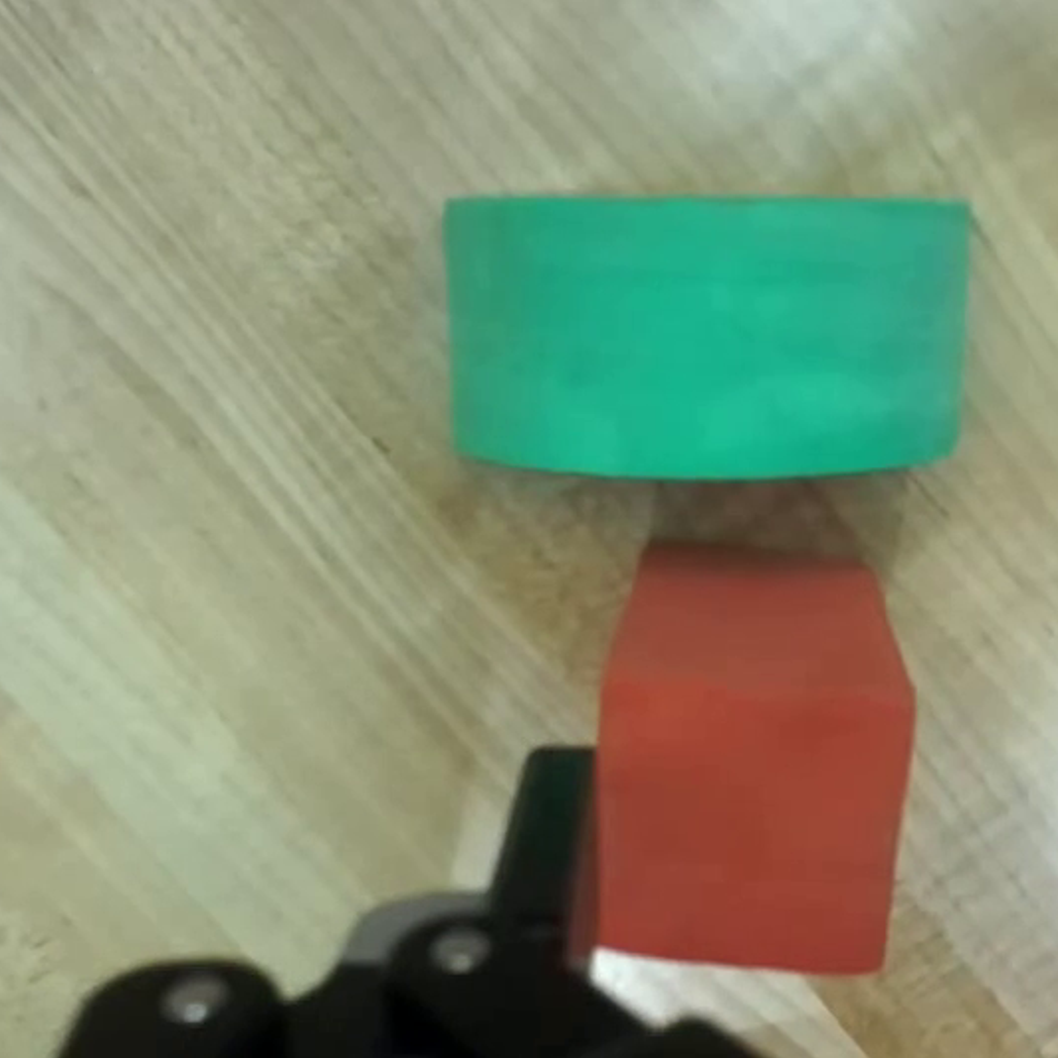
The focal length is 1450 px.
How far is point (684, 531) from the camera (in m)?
0.243
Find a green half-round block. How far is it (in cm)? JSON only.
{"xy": [704, 337], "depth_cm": 19.5}
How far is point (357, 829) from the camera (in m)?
0.259
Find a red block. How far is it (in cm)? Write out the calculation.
Position in the image: (757, 688)
Opposite edges: (600, 742), (905, 775)
Span in pixels = √((905 - 600)² + (775 - 742)²) = 307 px
Physical span ≈ 3.6 cm
Depth = focal length · physical span / span in pixels = 1450 · 3.6 / 307 = 17.0 cm
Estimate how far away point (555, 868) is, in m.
0.127
